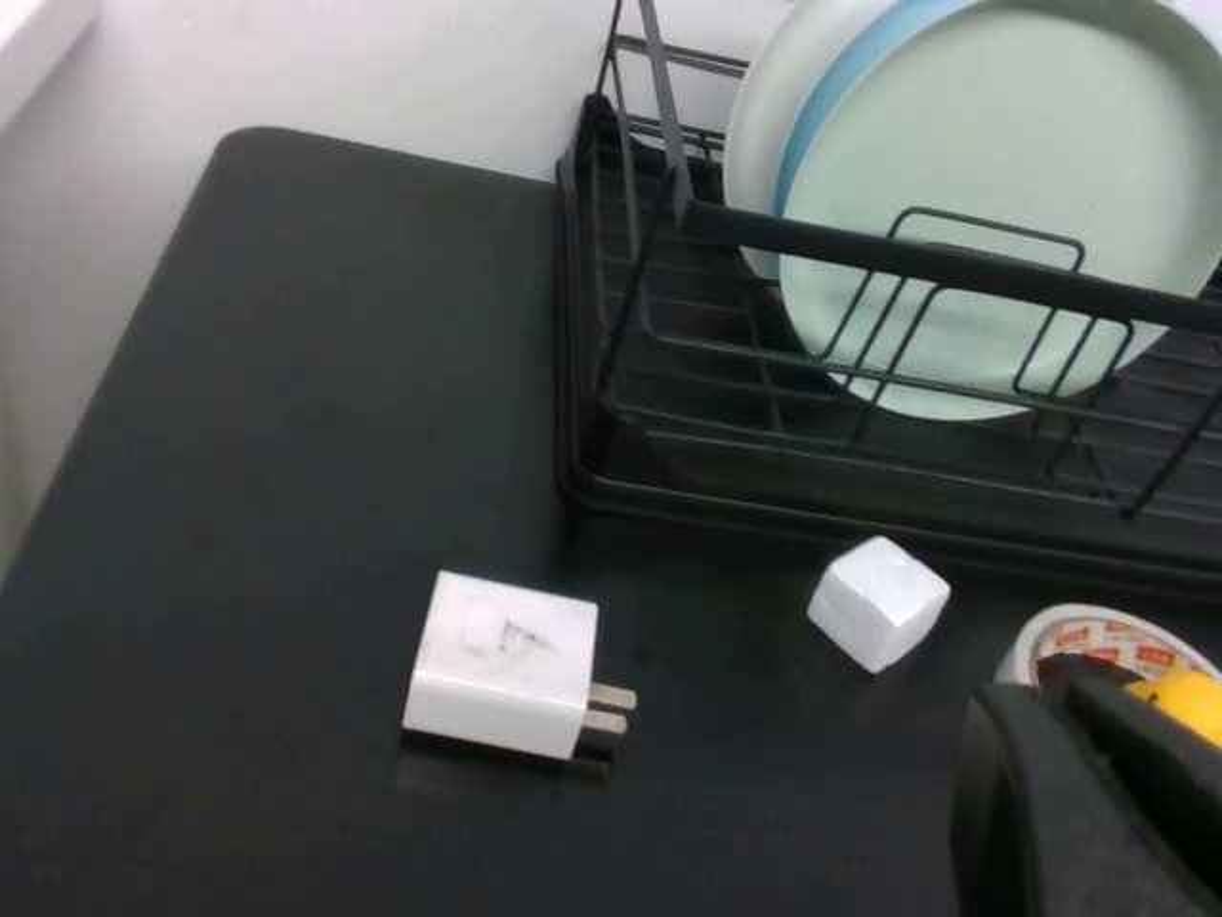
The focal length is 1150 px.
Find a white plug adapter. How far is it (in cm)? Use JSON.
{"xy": [503, 673], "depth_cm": 34.0}
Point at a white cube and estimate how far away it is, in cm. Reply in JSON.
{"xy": [881, 600], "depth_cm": 40.9}
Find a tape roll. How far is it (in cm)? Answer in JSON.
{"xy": [1096, 631], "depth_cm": 44.6}
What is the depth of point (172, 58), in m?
0.630
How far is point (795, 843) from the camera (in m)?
0.353
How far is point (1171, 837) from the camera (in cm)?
8.7
